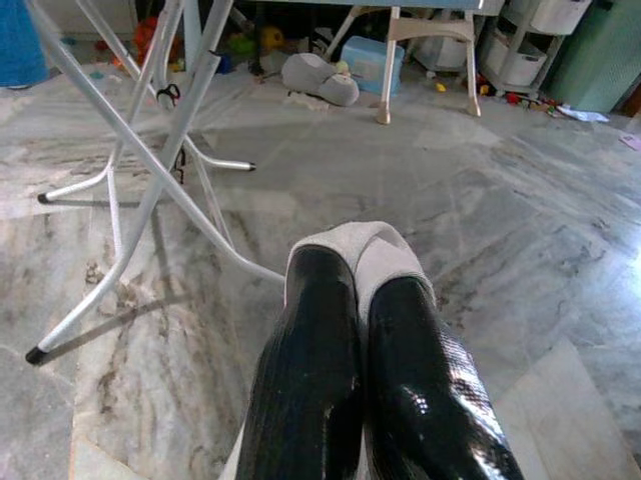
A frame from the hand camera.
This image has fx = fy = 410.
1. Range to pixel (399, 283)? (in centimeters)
7.4 centimeters
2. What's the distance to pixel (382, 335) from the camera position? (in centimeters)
6.4 centimeters
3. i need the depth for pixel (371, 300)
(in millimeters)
72 millimeters
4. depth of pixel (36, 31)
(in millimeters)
299 millimeters
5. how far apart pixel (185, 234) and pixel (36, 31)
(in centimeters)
80.3 centimeters
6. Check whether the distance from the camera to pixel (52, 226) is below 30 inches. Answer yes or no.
No
